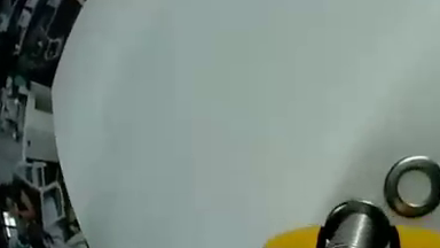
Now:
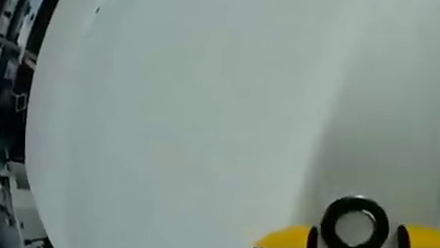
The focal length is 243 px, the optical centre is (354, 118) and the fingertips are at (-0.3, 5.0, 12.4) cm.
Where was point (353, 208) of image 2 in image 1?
[416, 167]
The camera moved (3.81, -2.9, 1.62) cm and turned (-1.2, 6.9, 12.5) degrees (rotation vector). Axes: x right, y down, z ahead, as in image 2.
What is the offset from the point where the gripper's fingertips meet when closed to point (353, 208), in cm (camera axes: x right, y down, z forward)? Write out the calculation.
Same point in image 1: (416, 167)
Lens distortion: too large to triangulate
Depth by eye ≈ 12.6 cm
Right of the camera ≈ -0.1 cm
Down from the camera ≈ 4.9 cm
From the fingertips = (right, down, depth) − fingertips = (-0.1, 4.9, 12.6) − (-0.3, 5.0, 12.4) = (0.2, -0.1, 0.2) cm
Between the fingers? yes
